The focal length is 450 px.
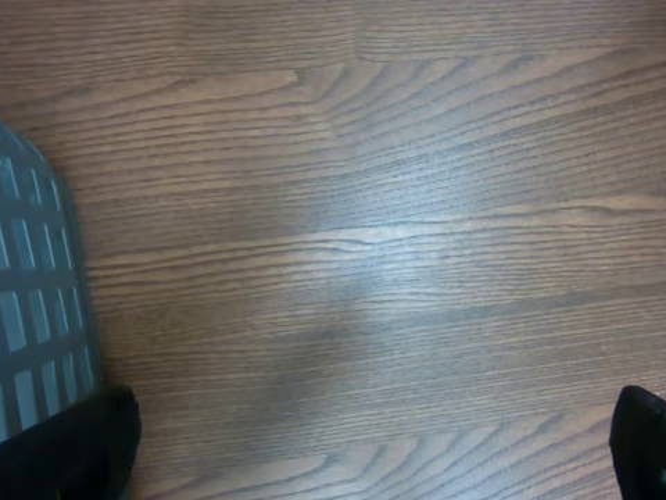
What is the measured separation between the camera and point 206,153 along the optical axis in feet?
1.091

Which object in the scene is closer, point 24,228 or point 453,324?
point 24,228

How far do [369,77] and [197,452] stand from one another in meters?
0.301

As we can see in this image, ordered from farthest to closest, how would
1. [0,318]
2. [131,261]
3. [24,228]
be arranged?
[131,261] → [24,228] → [0,318]

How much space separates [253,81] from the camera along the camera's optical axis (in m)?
0.335

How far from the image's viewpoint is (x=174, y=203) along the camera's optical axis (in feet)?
1.086

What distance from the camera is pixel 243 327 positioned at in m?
0.330

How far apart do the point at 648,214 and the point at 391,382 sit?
0.246 meters

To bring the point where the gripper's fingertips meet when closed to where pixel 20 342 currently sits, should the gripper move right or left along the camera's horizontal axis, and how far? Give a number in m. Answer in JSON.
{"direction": "left", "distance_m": 0.150}

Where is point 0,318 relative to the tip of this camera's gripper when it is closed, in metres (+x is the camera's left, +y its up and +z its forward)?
(0.151, 0.004, 0.111)

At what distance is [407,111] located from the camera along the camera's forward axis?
0.338m

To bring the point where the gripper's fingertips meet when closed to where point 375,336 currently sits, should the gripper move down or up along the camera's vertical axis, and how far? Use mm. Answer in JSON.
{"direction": "down", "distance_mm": 30}

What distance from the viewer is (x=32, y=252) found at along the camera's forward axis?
249mm

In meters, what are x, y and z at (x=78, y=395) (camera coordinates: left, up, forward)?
(0.146, -0.084, 0.270)

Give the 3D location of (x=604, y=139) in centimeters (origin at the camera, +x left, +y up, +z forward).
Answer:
(-21.7, 8.8, 34.3)

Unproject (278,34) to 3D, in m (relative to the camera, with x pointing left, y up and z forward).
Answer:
(0.040, 0.160, 0.337)

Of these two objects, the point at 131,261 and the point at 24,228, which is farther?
the point at 131,261

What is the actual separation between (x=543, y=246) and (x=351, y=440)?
0.207m

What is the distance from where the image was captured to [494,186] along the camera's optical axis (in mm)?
339

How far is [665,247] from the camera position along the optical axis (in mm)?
342

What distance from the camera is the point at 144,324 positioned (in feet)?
1.076

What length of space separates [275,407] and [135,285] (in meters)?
0.132

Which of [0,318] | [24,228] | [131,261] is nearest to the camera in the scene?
[0,318]

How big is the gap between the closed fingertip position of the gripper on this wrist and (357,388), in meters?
0.247

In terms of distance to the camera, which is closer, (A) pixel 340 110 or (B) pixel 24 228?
(B) pixel 24 228

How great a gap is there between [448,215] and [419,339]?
96 millimetres

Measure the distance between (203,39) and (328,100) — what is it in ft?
0.328
